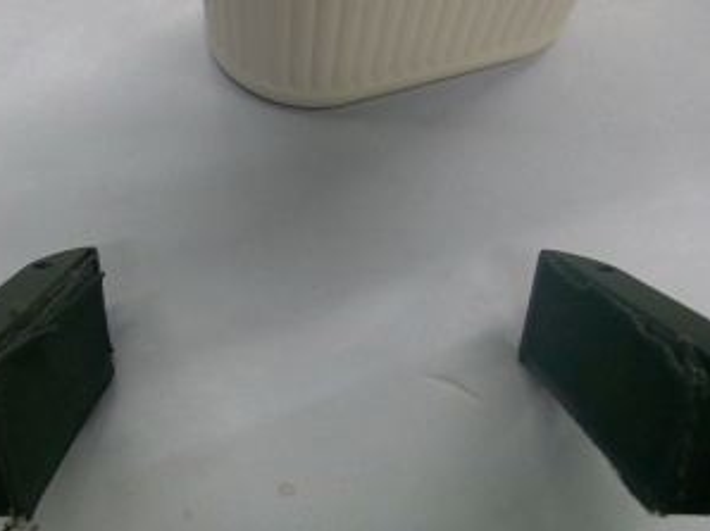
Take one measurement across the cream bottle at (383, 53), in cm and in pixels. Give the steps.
True size ≈ 8.5 cm
Edges: (210, 53), (534, 53)
Size in pixels = 534 - 210 = 324 px
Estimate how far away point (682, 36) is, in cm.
14.2
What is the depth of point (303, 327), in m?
0.105
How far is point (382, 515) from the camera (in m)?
0.091
